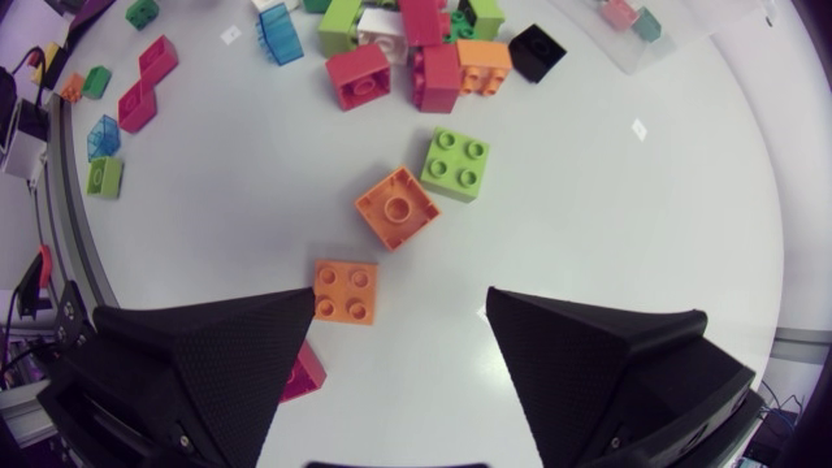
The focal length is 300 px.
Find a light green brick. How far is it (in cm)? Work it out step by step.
Pixel: (454, 164)
Endpoints: (425, 156), (484, 173)
Size in the image = √((484 − 425)² + (173 − 156)²) = 61 px
Actual size ≈ 3.2 cm
Depth = focal length × actual size / size in the image = 300 × 3.2 / 61 = 15.7 cm
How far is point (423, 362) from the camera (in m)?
0.158
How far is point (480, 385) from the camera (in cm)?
15.7
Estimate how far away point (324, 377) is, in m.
0.146
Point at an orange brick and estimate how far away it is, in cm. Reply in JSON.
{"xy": [346, 291], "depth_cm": 14.2}
